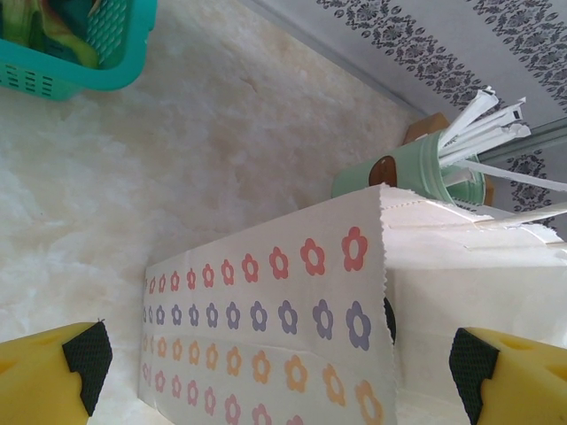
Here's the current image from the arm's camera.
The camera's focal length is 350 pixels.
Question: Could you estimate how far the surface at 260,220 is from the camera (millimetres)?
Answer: 406 millimetres.

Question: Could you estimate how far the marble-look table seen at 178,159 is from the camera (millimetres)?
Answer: 360 millimetres.

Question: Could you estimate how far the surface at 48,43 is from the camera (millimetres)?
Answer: 291 millimetres.

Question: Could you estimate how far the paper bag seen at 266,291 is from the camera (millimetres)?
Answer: 156 millimetres.

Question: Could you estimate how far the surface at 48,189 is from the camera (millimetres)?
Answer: 285 millimetres.

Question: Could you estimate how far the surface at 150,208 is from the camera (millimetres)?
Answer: 332 millimetres.

